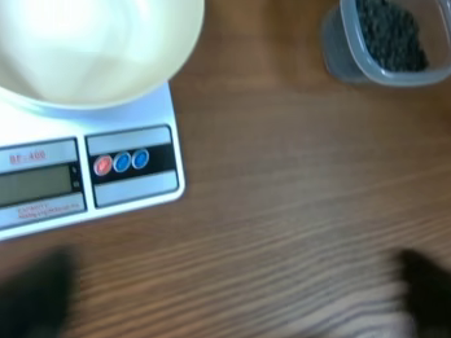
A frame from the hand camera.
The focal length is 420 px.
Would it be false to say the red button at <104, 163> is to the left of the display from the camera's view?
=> yes
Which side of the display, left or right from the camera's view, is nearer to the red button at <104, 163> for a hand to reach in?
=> right
